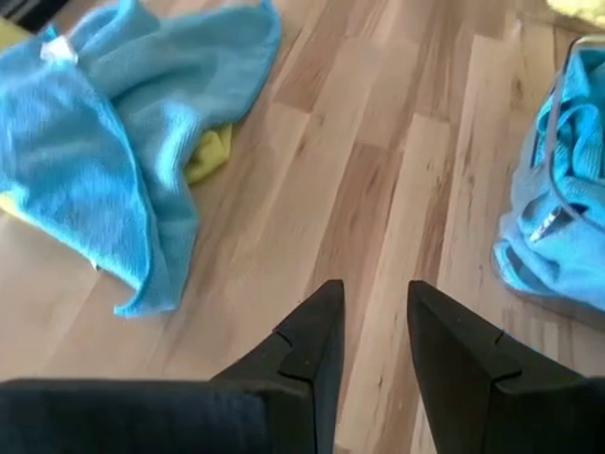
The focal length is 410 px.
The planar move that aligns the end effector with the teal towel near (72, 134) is 19.7 cm to the left and 2.3 cm up.
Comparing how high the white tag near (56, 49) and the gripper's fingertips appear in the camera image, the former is higher.
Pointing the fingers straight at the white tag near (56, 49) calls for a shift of 22.3 cm to the left and 7.9 cm up.
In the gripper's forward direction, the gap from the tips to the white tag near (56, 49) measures 22.8 cm.
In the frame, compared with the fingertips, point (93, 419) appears lower.
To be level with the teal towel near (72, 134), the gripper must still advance 18.7 cm.
